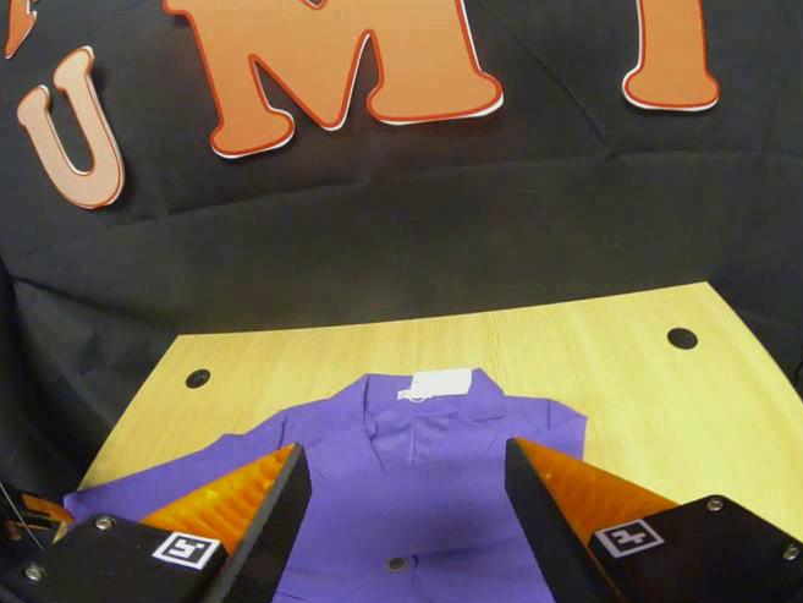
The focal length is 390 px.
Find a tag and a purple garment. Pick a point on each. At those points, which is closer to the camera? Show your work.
Tag: pixel (446, 382), depth: about 54.3 cm
Purple garment: pixel (414, 571), depth: about 28.2 cm
Compare the depths: 28.2 < 54.3
Closer: purple garment
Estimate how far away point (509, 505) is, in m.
0.336
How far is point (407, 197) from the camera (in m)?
0.505
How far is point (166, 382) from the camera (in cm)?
64.8
